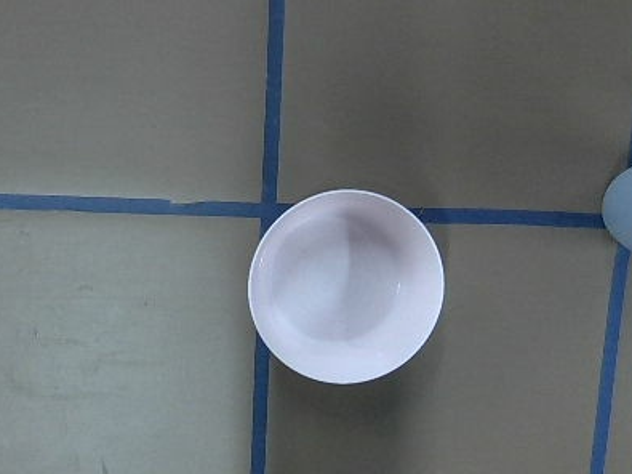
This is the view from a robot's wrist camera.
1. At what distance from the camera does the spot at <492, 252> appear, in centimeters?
The distance between the lens and the spot at <492, 252> is 49.4 cm.
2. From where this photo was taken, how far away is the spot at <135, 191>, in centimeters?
Seen from the camera, the spot at <135, 191> lies at a depth of 46.3 cm.
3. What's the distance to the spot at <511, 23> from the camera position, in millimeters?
The estimated depth of the spot at <511, 23> from the camera is 478 mm.
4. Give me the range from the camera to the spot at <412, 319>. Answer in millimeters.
Relative to the camera, the spot at <412, 319> sits at a depth of 464 mm.
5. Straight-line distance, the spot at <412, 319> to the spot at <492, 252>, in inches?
From the spot at <412, 319> to the spot at <492, 252> it is 2.9 in.
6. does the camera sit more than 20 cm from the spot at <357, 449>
Yes
